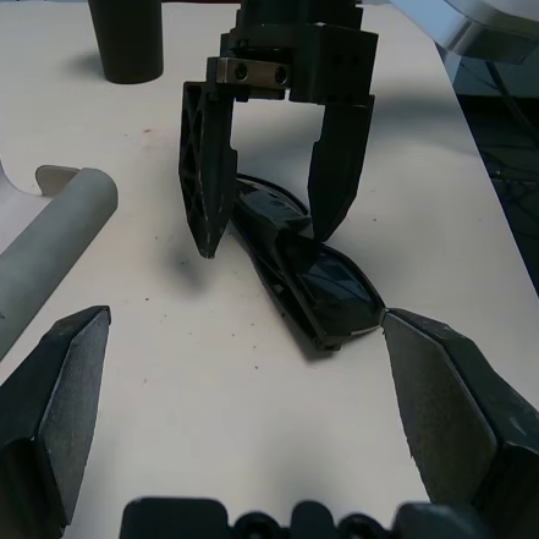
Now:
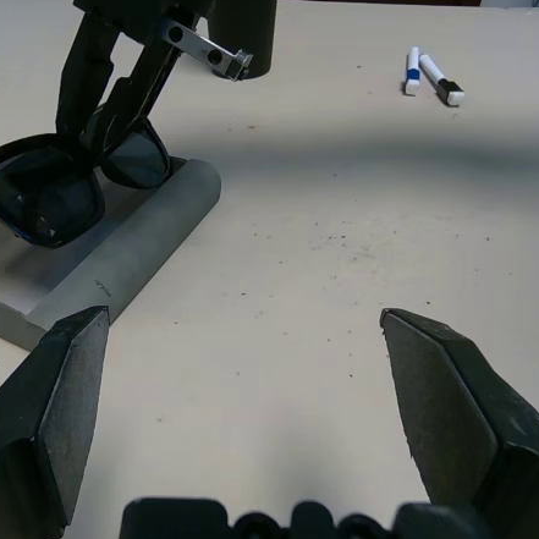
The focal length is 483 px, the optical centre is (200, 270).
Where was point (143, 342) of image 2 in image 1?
hidden
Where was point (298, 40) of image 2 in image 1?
[190, 43]
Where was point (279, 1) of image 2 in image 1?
[164, 5]
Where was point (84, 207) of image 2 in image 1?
moved
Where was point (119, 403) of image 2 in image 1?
hidden
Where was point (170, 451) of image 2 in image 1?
hidden
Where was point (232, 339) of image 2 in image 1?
[136, 349]
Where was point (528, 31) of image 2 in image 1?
[398, 28]
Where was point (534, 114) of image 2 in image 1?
[408, 104]
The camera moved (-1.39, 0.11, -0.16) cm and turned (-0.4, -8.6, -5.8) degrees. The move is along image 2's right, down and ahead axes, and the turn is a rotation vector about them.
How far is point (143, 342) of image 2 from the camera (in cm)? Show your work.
In image 1: hidden, so can't triangulate
Estimated depth ≈ 22.3 cm
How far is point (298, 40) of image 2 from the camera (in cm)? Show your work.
In image 1: (190, 43)
Lens distortion: small
Without the rotation = (190, 43) rotated by (0.4, 8.6, 5.8) degrees = (286, 40)
Shift in x = 286 - 298 = -12 px
Pixels from centre = 286 - 200 = 86 px
Depth = (focal length · move right - pixels from centre · move ahead) / shift = (483 · (-1.39) - 86 · (-0.16)) / (-12) = (-671.37 - (-13.76)) / (-12) = -657.61 / (-12) = 54.8 cm
